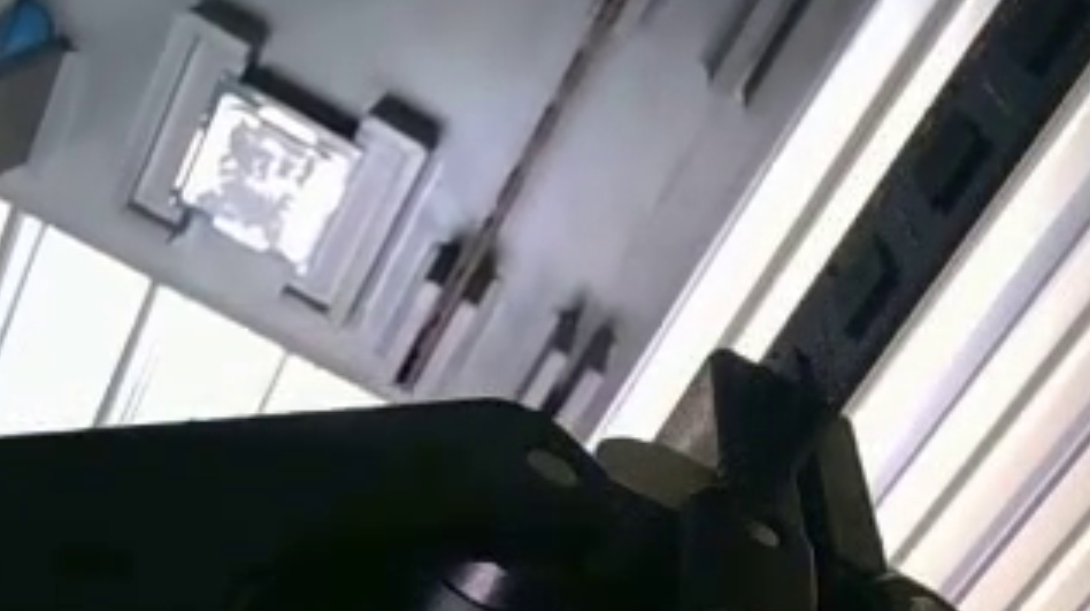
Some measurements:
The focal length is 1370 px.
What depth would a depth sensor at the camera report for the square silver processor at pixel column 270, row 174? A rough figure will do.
about 0.33 m
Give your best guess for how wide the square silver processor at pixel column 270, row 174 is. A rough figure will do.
about 0.04 m
